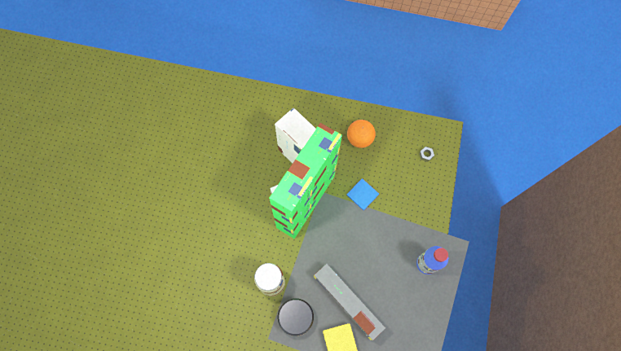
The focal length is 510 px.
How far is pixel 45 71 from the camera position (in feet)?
4.651

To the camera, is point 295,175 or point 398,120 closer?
point 295,175

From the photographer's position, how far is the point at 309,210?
1.244m

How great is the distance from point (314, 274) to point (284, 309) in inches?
4.16

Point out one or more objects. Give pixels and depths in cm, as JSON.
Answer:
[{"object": "sponge", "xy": [341, 348], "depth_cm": 117.7}, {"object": "tile", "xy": [363, 194], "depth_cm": 131.1}, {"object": "jar", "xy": [270, 279], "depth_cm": 112.1}, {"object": "bottle", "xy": [432, 260], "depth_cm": 115.4}]

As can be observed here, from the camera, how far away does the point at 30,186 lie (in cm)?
131.6

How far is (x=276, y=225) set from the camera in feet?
4.136

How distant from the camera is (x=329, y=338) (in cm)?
118.4

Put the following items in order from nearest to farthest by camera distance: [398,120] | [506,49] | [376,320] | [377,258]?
[376,320] < [377,258] < [398,120] < [506,49]

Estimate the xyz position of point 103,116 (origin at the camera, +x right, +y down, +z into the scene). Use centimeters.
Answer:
(-55.2, -15.9, 137.9)

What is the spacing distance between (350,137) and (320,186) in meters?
0.193

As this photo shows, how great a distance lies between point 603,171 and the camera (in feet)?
4.214

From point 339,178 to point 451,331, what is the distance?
0.888 meters

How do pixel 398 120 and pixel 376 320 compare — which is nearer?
pixel 376 320

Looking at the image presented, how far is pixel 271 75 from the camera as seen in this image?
7.145ft

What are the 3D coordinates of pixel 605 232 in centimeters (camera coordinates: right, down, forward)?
(70.6, 13.6, 121.3)

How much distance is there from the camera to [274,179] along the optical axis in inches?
52.33

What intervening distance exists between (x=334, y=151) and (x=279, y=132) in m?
0.182
